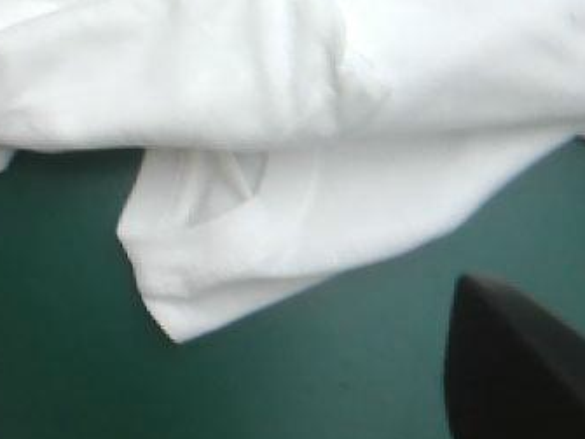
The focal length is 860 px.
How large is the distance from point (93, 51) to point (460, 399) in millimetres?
255

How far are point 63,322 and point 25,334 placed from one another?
0.64 inches

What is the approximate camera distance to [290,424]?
360 mm

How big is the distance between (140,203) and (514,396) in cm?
26.5

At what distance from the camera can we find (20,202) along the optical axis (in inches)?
13.91

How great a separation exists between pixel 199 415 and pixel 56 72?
0.487ft

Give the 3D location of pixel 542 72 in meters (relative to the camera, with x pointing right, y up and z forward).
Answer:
(0.104, 0.062, 0.372)

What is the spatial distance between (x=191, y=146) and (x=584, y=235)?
0.165 meters

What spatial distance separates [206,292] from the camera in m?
0.345

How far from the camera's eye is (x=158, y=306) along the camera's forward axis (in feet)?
1.143

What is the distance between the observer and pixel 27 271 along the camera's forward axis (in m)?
0.352

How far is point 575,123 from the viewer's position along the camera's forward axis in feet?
1.239

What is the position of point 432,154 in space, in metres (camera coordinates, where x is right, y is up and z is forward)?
(0.057, 0.027, 0.367)

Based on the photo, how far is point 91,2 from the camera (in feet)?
1.138

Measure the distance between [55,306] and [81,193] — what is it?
0.047 m

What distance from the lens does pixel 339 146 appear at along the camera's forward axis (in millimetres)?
362

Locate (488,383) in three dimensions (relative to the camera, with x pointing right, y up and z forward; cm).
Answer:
(2.3, -1.9, 11.2)

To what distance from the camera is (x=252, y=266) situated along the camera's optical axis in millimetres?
342
